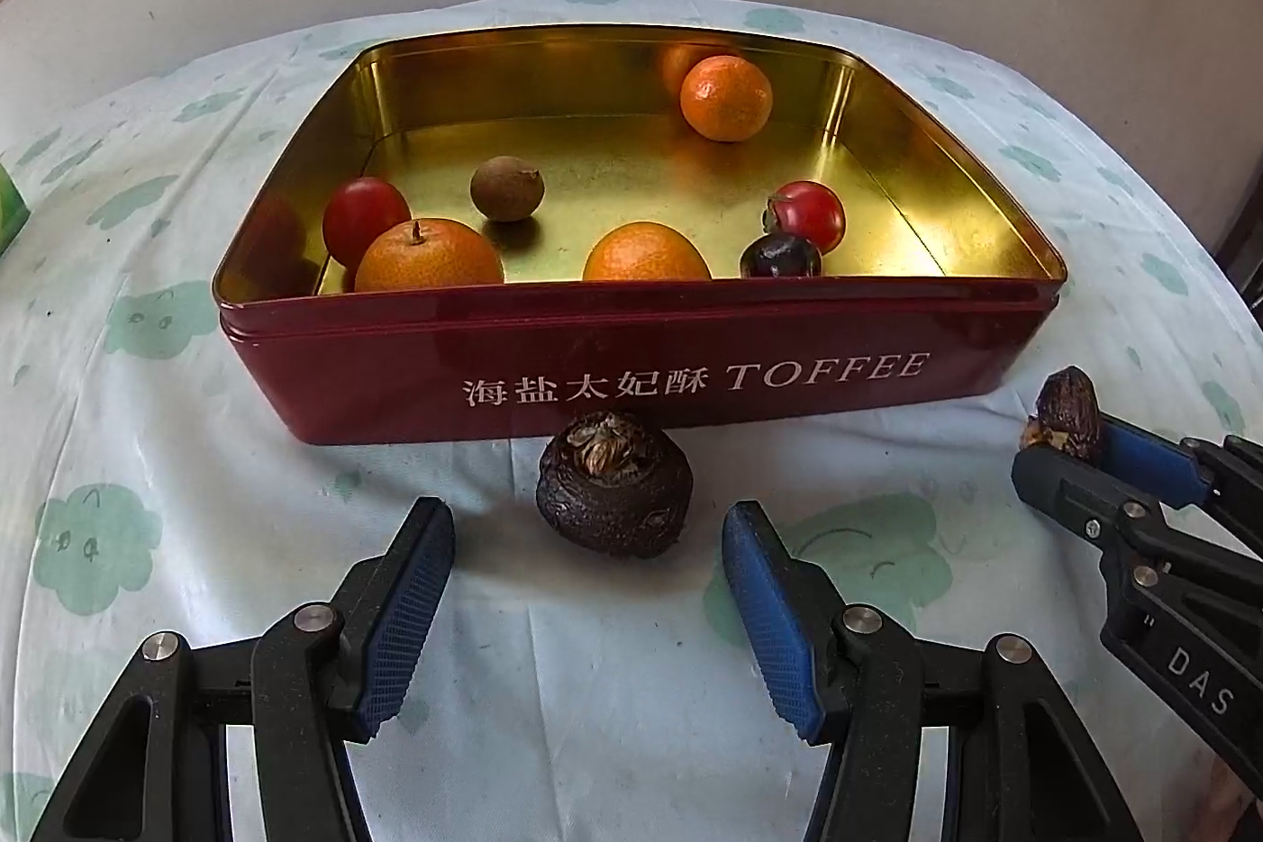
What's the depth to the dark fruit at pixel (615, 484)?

Roughly 4.4in from the viewpoint.

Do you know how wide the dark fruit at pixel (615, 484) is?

About 1.3in across.

